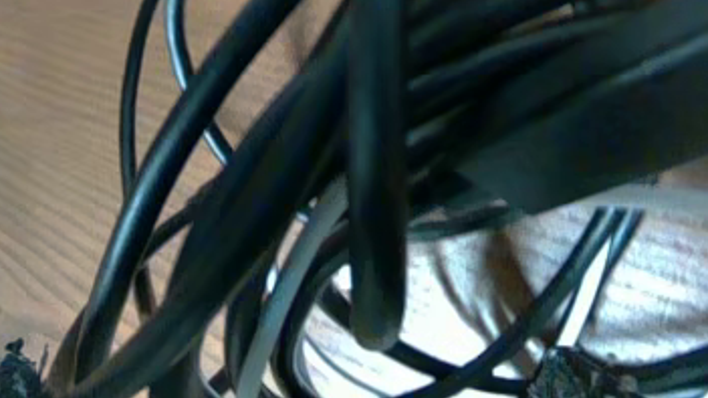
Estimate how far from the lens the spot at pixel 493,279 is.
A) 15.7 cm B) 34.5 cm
A)
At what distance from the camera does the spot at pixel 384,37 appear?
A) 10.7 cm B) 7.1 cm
B)
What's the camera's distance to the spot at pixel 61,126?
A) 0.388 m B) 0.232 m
B)
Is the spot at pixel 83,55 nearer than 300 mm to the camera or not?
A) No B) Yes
B)
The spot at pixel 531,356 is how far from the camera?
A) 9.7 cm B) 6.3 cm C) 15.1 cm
C)
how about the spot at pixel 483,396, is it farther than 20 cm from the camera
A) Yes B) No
B)
